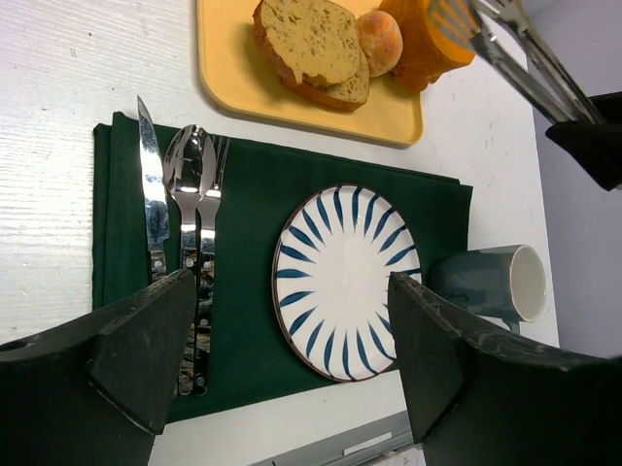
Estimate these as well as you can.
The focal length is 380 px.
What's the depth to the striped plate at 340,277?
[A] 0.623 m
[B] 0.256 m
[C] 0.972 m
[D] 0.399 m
[D]
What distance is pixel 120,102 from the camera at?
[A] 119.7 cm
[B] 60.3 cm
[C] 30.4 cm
[C]
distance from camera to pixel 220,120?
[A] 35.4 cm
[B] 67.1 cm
[A]
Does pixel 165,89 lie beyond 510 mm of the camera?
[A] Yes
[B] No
[B]
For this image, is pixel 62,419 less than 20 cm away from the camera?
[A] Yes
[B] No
[A]
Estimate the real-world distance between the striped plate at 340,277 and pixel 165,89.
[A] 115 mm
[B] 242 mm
[B]
